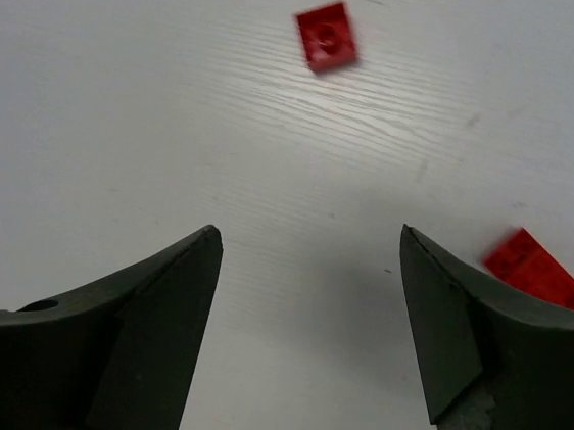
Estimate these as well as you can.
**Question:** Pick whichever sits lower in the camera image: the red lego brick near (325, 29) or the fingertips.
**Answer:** the fingertips

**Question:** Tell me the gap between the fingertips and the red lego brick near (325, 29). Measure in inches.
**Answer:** ~5.6 inches

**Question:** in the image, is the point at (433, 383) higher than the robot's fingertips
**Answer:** no

